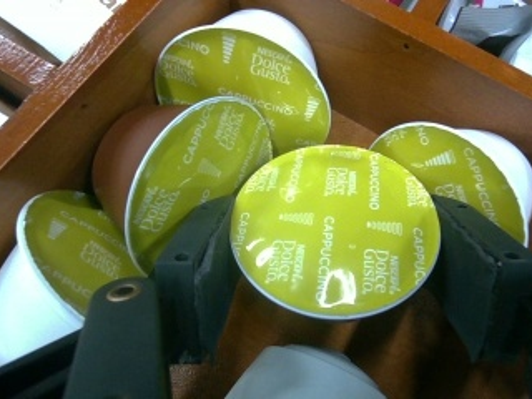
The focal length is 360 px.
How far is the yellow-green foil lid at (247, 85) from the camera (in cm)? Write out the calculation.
True size ≈ 4.9 cm
Opposite edges: (164, 50), (329, 120)
Size in pixels = √((329 - 164)² + (120 - 50)²) = 179 px
Depth = focal length × true size / size in pixels = 360 × 4.9 / 179 = 9.9 cm
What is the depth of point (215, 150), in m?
0.09
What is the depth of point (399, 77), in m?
0.11
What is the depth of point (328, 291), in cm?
7.2
